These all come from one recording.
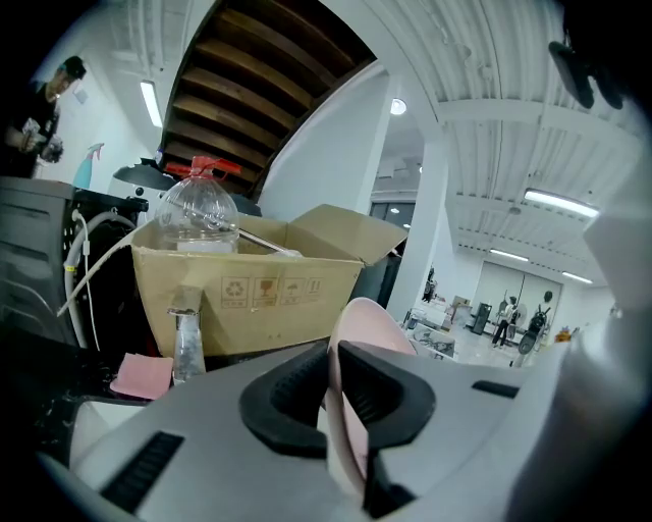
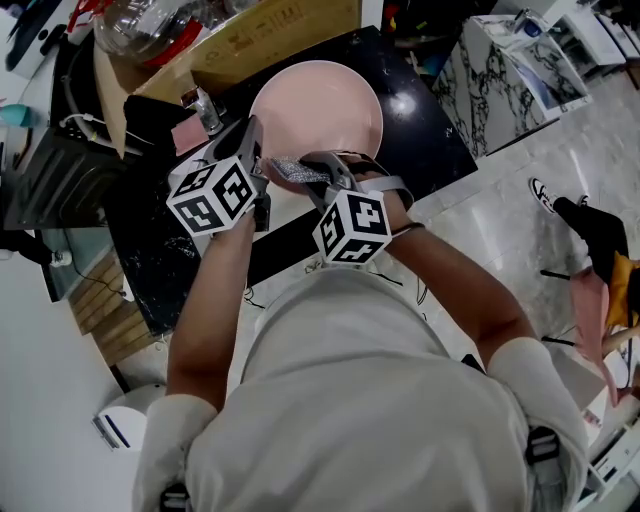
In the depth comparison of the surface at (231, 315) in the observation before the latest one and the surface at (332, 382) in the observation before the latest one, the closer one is the surface at (332, 382) in the observation before the latest one.
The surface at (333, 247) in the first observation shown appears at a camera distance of 59.7 cm.
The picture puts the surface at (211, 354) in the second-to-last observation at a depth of 26.9 cm.
